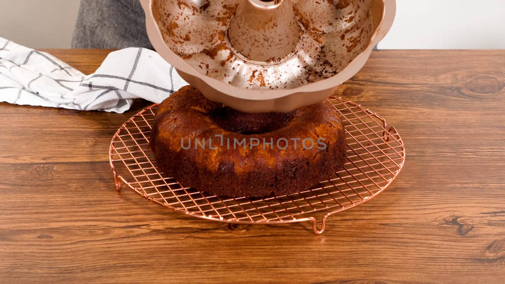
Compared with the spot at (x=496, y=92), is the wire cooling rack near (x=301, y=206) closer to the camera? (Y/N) Y
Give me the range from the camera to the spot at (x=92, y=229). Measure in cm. 79.1 cm
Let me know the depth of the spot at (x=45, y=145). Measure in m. 0.926 m
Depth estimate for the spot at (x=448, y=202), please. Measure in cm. 83.5 cm
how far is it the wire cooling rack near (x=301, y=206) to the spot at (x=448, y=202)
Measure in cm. 16.7 cm
